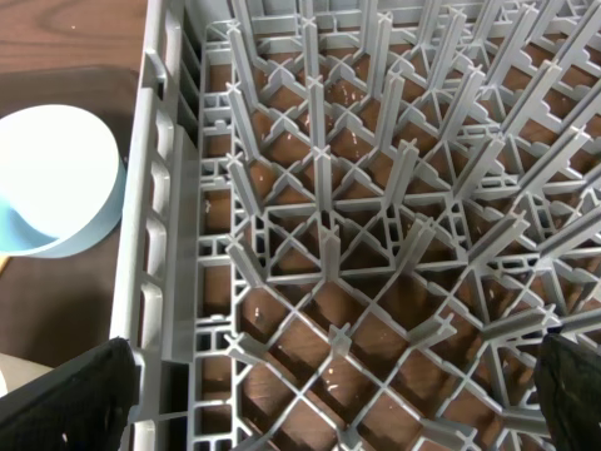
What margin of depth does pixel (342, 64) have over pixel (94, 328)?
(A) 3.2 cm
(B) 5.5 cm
B
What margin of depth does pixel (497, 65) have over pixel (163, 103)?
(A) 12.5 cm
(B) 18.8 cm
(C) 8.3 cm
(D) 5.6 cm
D
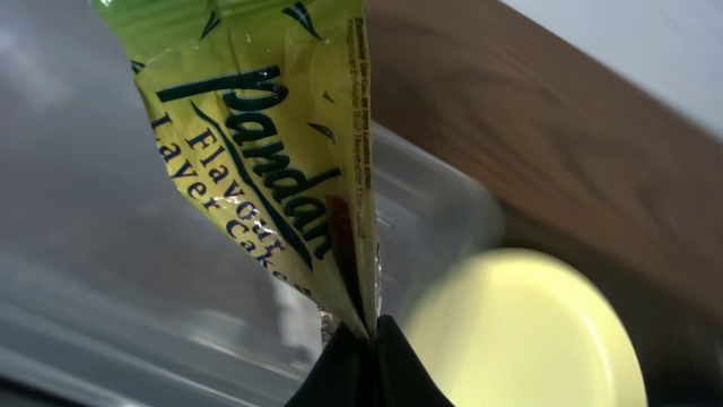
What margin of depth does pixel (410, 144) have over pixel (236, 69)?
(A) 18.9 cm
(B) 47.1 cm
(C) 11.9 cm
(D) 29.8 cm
A
